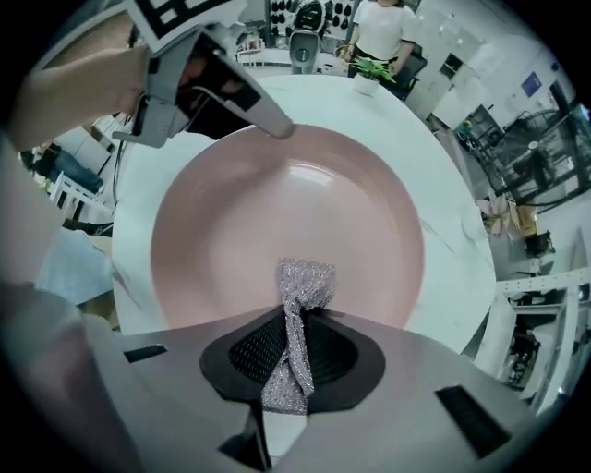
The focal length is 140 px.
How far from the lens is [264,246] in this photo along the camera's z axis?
0.14 meters

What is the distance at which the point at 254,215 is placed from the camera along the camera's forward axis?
0.14 m

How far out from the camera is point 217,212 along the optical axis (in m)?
0.14

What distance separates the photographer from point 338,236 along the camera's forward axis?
0.459 feet

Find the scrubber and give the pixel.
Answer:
(305, 282)

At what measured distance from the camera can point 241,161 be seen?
14.0 cm

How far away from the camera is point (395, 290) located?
128 millimetres

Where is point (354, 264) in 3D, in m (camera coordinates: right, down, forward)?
(0.060, 0.027, 0.135)

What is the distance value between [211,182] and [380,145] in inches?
9.74

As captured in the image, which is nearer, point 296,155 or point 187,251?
point 187,251

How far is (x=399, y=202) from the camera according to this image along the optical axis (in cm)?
13.3

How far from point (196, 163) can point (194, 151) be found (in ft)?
0.27

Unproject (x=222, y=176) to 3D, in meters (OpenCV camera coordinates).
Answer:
(-0.081, -0.068, 0.136)

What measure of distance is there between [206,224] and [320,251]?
0.403ft

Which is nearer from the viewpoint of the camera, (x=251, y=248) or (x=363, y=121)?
(x=251, y=248)

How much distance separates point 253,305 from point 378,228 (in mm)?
152

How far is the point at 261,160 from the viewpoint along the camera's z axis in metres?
0.14
